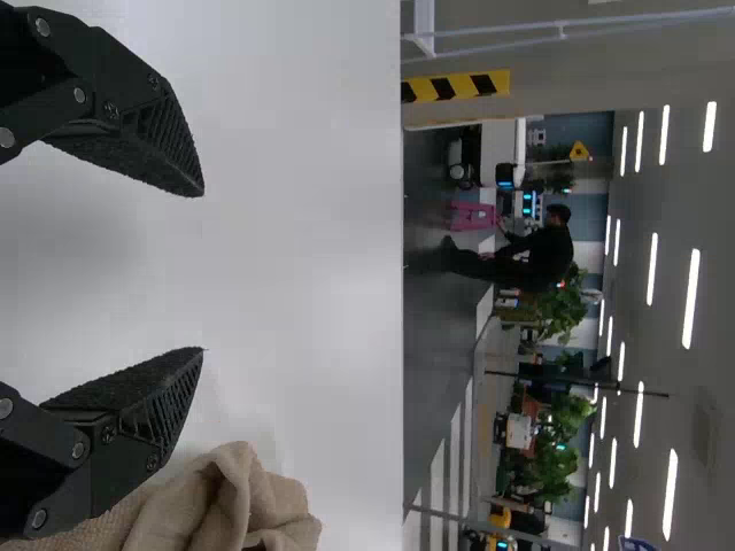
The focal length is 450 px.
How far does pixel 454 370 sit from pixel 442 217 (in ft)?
6.410

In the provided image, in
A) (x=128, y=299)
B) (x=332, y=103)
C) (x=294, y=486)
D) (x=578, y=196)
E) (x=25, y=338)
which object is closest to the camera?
(x=25, y=338)

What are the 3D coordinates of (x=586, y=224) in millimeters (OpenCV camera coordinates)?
(5766, -1229, 11792)

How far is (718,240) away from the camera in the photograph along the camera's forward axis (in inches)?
193.72

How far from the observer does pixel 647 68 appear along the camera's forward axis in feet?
5.877

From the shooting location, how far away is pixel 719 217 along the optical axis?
4.912 metres

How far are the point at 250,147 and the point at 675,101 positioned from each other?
2.718 m

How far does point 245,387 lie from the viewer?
1.111ft

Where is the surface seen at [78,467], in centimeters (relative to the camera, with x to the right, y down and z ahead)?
(-7.4, 5.1, 11.5)

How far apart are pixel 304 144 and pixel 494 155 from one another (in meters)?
4.272

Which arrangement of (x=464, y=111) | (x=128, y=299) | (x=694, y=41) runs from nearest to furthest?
(x=128, y=299) → (x=694, y=41) → (x=464, y=111)

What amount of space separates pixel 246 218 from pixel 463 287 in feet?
18.149

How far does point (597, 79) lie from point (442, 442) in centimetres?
416.2

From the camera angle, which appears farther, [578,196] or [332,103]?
[578,196]

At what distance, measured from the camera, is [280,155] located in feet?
1.196

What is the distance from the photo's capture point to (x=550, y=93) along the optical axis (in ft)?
6.915

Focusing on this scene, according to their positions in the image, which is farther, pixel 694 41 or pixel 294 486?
pixel 694 41

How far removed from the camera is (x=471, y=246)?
6096 millimetres

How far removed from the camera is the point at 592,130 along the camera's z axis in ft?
36.667

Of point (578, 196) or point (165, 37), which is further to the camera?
point (578, 196)

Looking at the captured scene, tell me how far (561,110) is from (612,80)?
62.7 centimetres

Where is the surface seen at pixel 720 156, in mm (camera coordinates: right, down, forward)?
(3932, -1274, 4959)

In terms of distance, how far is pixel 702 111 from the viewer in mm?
5648
